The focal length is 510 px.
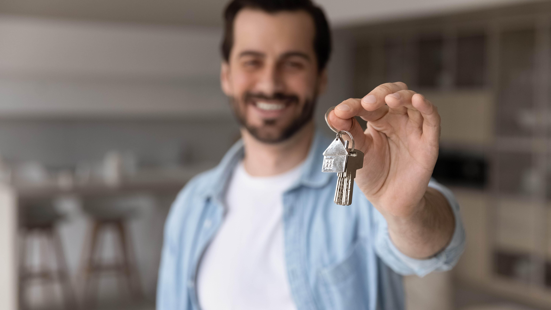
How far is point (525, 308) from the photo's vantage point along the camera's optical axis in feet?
12.1

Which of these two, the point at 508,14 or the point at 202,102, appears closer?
the point at 508,14

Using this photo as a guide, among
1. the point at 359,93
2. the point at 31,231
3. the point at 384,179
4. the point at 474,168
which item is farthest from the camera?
the point at 359,93

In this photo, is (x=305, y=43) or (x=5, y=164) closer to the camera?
(x=305, y=43)

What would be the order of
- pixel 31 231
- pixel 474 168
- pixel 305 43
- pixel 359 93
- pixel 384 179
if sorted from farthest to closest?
pixel 359 93 → pixel 474 168 → pixel 31 231 → pixel 305 43 → pixel 384 179

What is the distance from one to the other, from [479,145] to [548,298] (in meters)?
1.35

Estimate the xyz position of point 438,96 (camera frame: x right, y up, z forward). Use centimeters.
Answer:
(152, 54, 476)

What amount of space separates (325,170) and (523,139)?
3975mm

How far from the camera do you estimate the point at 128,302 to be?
13.0 feet

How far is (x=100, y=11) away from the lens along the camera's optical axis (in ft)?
16.6

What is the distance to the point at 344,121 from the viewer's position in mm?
634

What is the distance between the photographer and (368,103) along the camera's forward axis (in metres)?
0.62

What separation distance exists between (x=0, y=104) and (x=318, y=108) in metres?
3.21

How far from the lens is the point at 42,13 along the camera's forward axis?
4883 mm

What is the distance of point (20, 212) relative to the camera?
3281mm

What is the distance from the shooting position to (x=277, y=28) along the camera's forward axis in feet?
4.00

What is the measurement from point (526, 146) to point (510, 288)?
117cm

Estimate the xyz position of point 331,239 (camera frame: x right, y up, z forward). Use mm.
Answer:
(126, -192, 1156)

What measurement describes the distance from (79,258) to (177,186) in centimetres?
131

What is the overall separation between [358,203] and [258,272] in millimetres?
280

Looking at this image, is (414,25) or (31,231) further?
(414,25)

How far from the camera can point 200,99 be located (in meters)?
5.34

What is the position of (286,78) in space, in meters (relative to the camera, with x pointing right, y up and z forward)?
(0.03, 0.18, 1.22)
